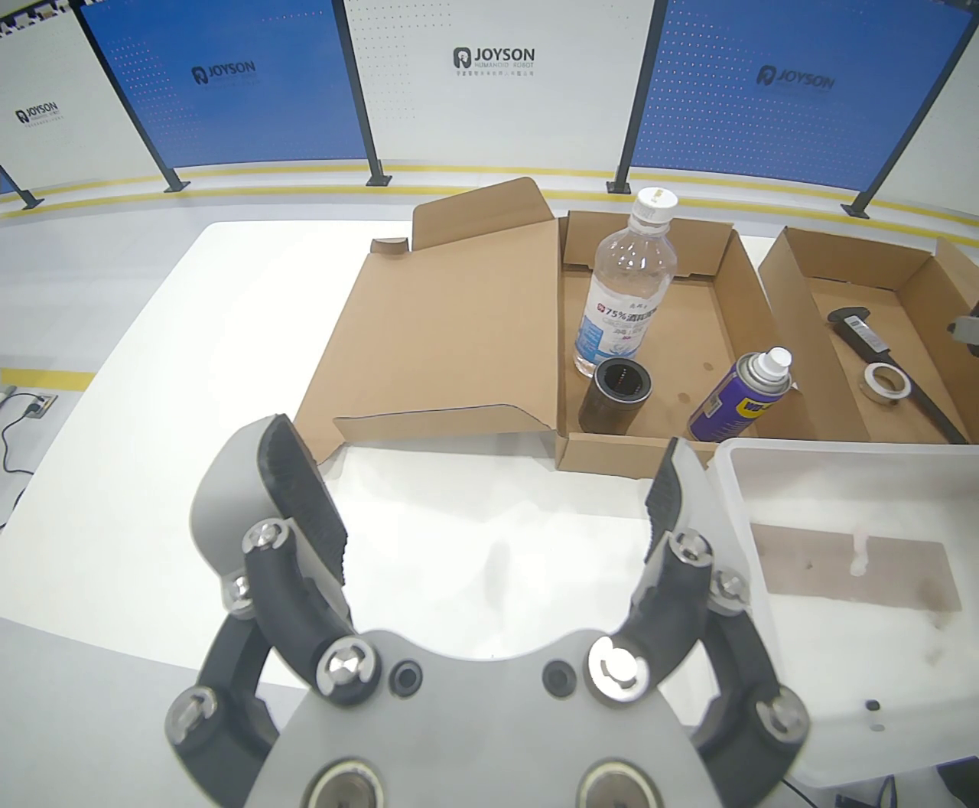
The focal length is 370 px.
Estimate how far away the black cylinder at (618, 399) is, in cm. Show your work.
Actual span ≈ 4.5 cm
Endpoints: (588, 388), (639, 407)
Span in the image = √((639 − 588)² + (407 − 388)²) = 54 px
Distance from the camera = focal length × actual span / span in the image = 370 × 4.5 / 54 = 30.8 cm
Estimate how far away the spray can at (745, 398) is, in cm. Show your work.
Actual span ≈ 4.2 cm
Endpoints: (724, 377), (761, 414)
Span in the image = √((761 − 724)² + (414 − 377)²) = 52 px
Distance from the camera = focal length × actual span / span in the image = 370 × 4.2 / 52 = 29.9 cm
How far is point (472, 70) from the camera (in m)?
1.773
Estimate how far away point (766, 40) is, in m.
1.475
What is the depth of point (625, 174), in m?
2.069
